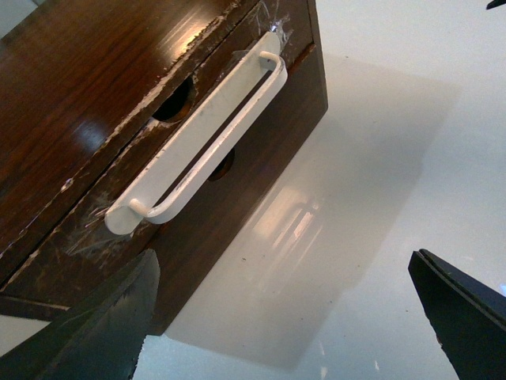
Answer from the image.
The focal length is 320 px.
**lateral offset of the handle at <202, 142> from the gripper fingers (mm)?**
left: 48 mm

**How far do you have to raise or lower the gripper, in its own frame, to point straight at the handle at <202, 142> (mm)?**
down: 20 mm

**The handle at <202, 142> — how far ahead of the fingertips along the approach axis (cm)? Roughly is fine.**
16 cm

